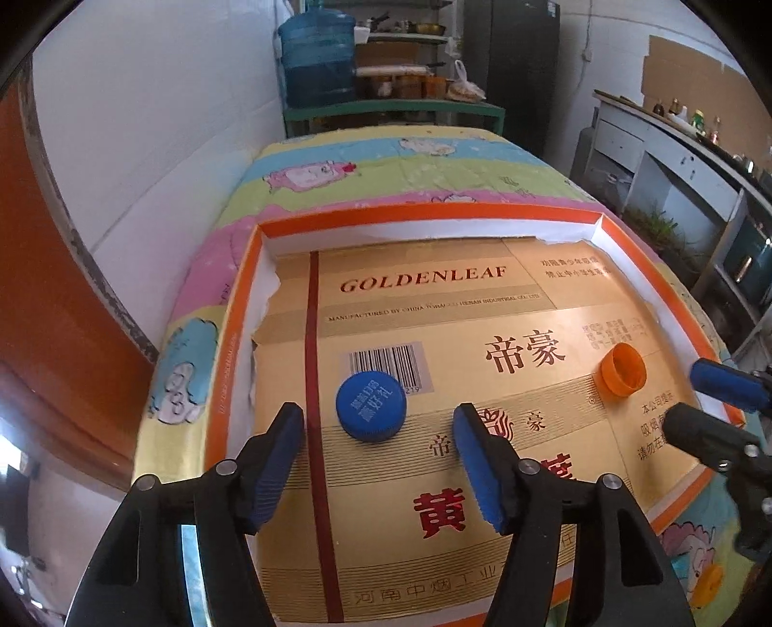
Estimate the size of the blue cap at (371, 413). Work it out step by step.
Physical size ~ 2.9 cm
Edge pixels: (371, 371), (371, 442)
Size in the image = 442 - 371 = 71 px
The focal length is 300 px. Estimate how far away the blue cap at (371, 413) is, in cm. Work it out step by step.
Distance = focal length * physical size / size in the image = 300 * 2.9 / 71 = 12.3 cm
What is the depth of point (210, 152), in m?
0.281
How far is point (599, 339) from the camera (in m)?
0.150
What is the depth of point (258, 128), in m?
0.493
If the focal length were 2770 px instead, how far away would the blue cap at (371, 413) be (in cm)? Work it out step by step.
Distance = focal length * physical size / size in the image = 2770 * 2.9 / 71 = 113.1 cm
